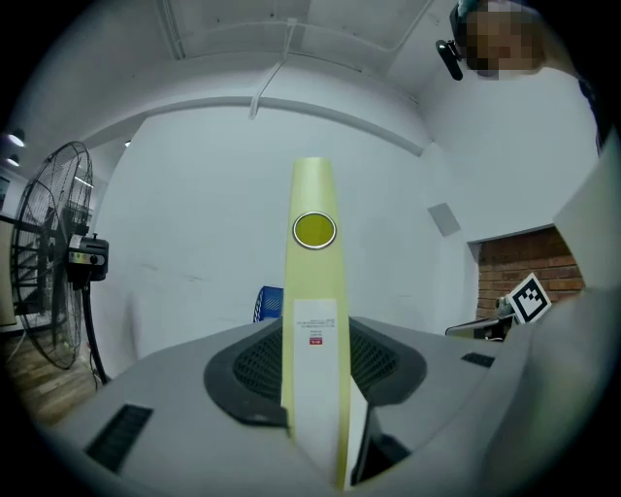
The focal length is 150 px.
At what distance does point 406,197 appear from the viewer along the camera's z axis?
2.545 ft

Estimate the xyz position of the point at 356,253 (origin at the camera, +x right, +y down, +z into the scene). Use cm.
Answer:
(21.5, 3.4, 66.1)

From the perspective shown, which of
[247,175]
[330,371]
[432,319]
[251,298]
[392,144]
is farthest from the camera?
[392,144]

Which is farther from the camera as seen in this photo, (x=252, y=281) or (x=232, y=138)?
(x=232, y=138)

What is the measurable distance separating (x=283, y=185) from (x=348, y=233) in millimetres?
375

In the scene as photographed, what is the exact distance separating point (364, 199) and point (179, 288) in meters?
0.972

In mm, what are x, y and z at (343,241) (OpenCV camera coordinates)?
(154, -24, 657)

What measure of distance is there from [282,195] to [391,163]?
2.399 feet

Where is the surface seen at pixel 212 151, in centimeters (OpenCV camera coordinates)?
(-50.7, -49.4, 60.1)

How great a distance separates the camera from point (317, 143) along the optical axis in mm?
713

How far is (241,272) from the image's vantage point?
0.558 metres

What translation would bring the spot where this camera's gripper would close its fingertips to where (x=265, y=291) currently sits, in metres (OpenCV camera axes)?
(-0.180, 0.121, 0.425)

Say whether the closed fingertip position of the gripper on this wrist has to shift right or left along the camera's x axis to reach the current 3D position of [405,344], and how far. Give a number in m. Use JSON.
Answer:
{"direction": "right", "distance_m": 0.039}

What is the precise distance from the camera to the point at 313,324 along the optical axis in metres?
0.088

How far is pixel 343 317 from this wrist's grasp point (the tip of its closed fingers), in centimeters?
2.5

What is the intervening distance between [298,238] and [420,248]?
919 millimetres

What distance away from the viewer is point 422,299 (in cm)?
70.1

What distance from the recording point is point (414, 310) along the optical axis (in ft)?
2.237

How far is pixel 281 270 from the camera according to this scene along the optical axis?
1.935 ft

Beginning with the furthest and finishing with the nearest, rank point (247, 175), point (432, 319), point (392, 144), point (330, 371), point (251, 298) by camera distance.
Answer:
point (392, 144) > point (432, 319) > point (247, 175) > point (251, 298) > point (330, 371)

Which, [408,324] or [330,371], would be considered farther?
[408,324]

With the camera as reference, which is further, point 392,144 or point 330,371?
point 392,144

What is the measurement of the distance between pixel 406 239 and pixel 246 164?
0.920 metres

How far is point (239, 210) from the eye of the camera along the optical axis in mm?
590

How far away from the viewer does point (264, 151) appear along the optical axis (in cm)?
65.0

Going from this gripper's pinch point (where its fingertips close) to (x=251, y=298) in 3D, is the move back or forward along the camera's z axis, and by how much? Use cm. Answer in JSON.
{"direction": "forward", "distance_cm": 44.0}

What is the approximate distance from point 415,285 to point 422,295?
0.089 metres
